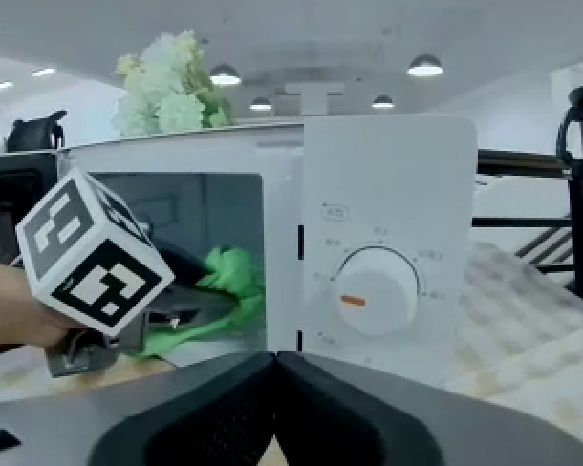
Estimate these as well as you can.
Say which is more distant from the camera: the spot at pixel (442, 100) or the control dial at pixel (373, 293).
The spot at pixel (442, 100) is further away.
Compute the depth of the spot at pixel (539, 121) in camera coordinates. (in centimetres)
I'd say 326.4 centimetres.
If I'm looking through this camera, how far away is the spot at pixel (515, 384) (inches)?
It's 11.1 inches away.
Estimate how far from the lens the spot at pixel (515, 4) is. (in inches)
About 102.7 inches.
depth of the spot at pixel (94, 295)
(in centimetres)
That's 15.8 centimetres.
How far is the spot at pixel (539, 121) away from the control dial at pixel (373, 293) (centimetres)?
~497.9 centimetres
